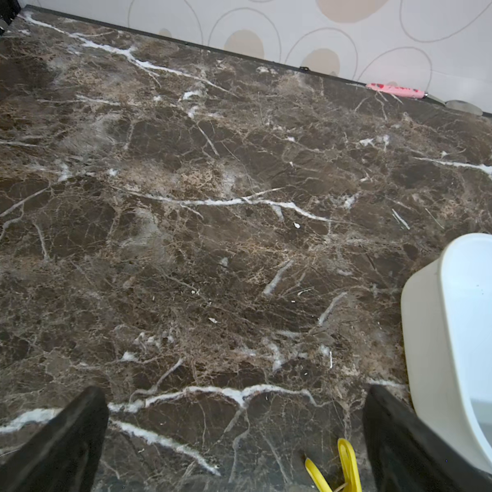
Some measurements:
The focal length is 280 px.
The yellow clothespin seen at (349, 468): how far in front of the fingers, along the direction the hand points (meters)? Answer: 0.044 m forward.
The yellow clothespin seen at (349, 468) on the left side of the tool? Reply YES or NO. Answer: NO
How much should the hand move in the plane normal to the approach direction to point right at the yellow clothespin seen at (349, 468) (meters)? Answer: 0.083 m right / 0.131 m down.
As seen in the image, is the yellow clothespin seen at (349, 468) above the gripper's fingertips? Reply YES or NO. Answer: NO.
